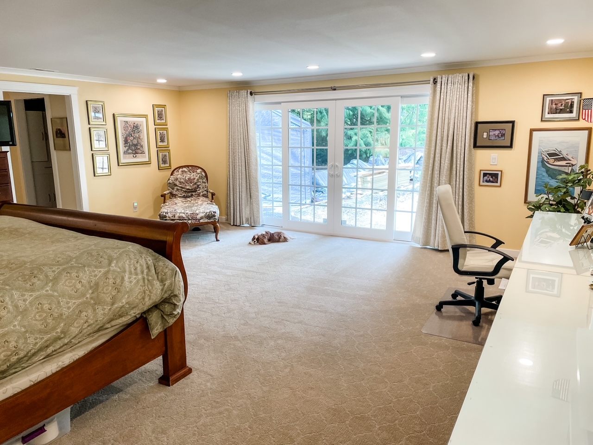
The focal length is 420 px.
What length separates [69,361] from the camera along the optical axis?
1934 millimetres

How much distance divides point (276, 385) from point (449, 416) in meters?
0.96

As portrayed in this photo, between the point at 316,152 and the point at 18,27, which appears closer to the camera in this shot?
the point at 18,27

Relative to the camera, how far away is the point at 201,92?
6.98 m

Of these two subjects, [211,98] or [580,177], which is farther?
[211,98]

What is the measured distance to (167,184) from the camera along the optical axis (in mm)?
6945

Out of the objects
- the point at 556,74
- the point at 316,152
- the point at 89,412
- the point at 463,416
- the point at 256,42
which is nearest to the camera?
the point at 463,416

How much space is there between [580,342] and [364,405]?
4.27ft

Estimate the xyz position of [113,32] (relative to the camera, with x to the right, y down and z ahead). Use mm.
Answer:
(-1442, -1493, 3273)

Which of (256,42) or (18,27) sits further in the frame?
(256,42)

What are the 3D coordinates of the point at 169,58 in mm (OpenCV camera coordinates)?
(-1338, -1727, 4375)

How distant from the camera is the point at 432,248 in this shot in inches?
214

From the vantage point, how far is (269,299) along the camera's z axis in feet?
12.4

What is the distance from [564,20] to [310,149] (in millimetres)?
3640

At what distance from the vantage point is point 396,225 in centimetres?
576

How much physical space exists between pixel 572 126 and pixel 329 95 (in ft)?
9.75

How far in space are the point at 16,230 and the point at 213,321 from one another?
1498mm

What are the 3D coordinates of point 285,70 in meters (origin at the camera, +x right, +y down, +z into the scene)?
(-0.14, -1.96, 5.38)

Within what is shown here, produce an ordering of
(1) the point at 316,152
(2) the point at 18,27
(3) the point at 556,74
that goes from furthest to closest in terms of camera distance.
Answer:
(1) the point at 316,152 > (3) the point at 556,74 > (2) the point at 18,27

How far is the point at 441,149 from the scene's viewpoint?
5.12 meters

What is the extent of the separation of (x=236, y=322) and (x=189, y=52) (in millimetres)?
2649

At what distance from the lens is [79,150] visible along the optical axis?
228 inches

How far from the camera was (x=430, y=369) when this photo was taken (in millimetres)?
2600
